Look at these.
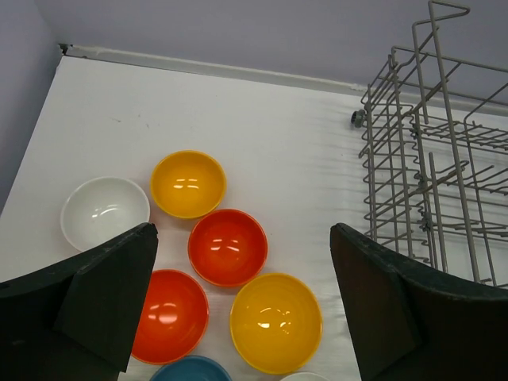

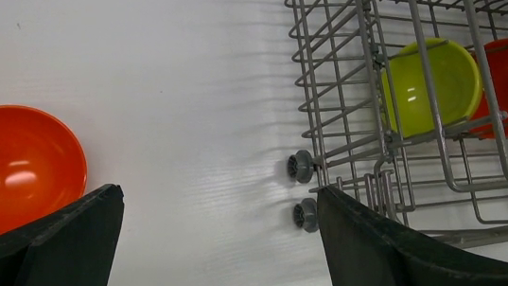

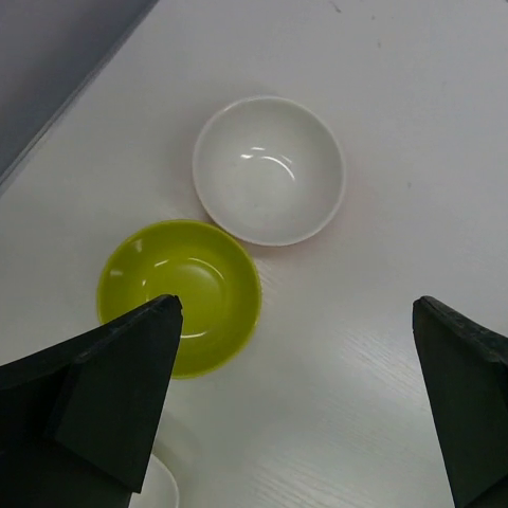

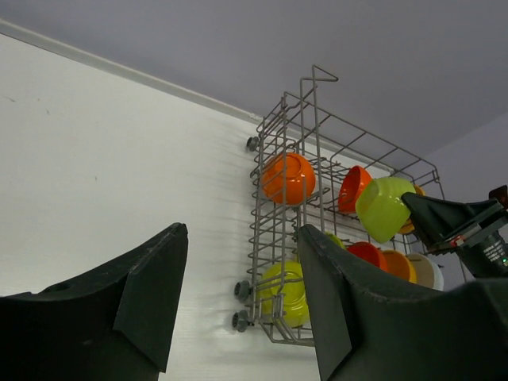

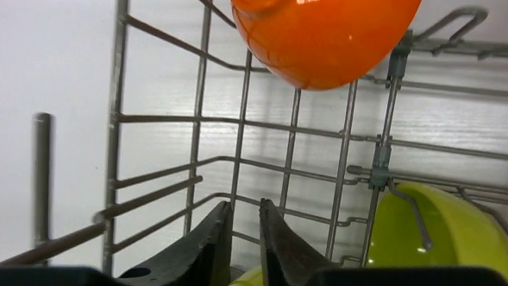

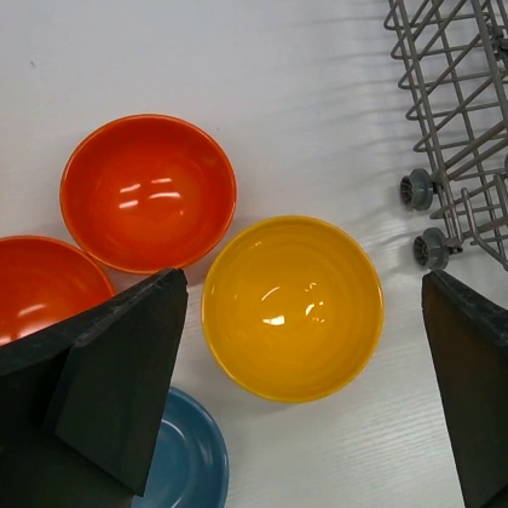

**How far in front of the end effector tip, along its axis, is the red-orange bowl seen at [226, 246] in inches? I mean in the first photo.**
5.8

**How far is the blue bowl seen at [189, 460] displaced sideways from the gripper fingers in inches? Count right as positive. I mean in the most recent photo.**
-3.3

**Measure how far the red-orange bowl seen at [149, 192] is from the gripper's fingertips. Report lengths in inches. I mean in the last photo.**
8.8

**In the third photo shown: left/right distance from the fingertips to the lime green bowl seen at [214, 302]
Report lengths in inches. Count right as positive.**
-2.9

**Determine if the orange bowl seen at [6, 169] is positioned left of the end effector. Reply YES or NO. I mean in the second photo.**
YES

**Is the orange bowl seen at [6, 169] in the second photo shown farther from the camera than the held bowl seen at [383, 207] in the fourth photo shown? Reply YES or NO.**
NO

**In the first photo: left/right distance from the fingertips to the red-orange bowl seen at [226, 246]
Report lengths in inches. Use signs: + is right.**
-1.5

